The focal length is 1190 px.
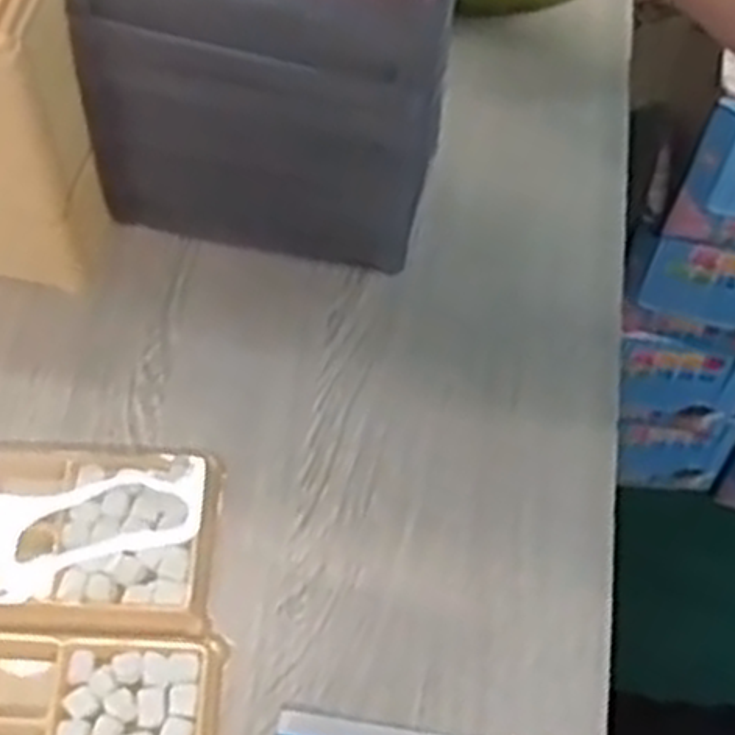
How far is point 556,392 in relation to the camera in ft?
1.72

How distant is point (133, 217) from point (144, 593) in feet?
0.62

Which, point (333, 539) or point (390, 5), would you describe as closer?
point (390, 5)

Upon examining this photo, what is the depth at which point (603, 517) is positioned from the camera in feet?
1.64

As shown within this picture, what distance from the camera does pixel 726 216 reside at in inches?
33.93

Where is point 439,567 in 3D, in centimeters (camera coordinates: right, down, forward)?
(2.9, 8.1, 48.6)

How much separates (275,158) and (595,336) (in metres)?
0.16

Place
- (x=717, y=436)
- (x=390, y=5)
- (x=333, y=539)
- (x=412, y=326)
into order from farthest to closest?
(x=717, y=436) → (x=412, y=326) → (x=333, y=539) → (x=390, y=5)

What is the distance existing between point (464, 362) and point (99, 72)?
0.20 metres

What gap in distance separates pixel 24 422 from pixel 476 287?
21.5 centimetres

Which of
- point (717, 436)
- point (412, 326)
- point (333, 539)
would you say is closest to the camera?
point (333, 539)

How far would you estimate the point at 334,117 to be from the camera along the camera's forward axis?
1.587 ft

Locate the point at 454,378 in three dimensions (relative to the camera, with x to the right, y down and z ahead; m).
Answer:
(0.038, 0.005, 0.532)

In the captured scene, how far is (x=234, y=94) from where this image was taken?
48.4 centimetres

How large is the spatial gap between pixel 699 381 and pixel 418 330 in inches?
22.64

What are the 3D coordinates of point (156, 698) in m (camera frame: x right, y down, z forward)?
(-0.080, 0.126, 0.442)

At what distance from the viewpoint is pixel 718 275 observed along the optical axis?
92.7cm

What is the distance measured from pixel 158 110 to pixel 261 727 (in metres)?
0.25

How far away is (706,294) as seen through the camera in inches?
37.40

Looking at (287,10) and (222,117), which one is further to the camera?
(222,117)

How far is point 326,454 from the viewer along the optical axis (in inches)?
20.09

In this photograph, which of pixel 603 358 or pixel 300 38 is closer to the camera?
pixel 300 38

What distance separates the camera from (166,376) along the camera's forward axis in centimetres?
52.8
